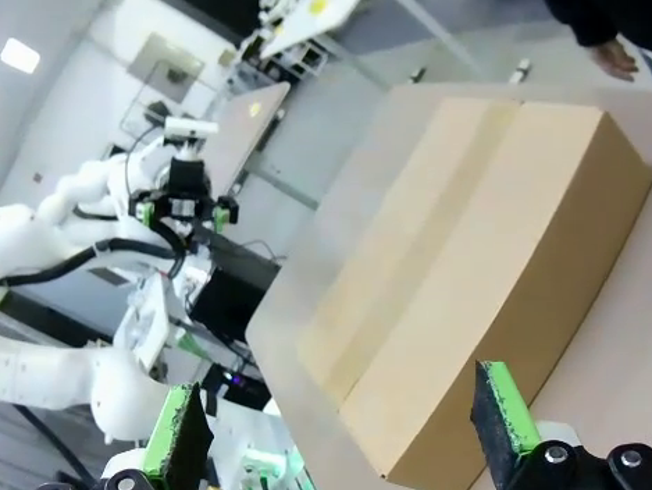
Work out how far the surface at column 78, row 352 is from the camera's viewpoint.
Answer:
80.8 centimetres
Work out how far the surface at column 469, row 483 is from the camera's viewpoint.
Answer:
41.0 centimetres
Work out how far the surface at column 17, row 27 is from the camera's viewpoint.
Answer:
315.5 centimetres
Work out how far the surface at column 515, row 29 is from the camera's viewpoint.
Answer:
230.6 centimetres
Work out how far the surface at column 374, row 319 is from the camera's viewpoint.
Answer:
48.9 centimetres
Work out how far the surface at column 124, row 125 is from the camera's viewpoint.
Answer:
511.3 centimetres
